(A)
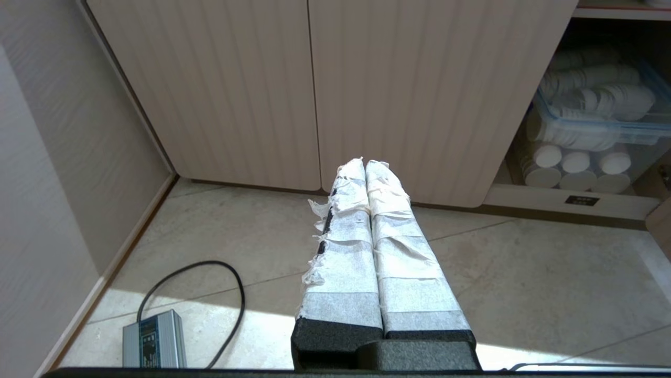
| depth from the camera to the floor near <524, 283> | 81.9 cm. |
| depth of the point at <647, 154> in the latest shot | 76.7 cm. |
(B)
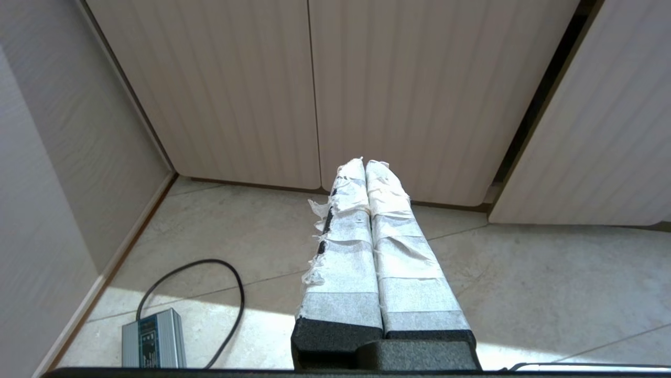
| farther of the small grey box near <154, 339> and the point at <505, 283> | The point at <505, 283>. |
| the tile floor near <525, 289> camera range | 80.8 cm. |
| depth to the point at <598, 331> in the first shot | 73.9 cm. |
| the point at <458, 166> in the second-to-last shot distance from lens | 81.1 cm. |
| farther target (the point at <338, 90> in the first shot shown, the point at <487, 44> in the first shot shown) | The point at <338, 90> in the first shot shown. |
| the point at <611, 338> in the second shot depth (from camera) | 72.7 cm. |
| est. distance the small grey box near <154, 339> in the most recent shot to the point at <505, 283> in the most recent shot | 79.1 cm. |
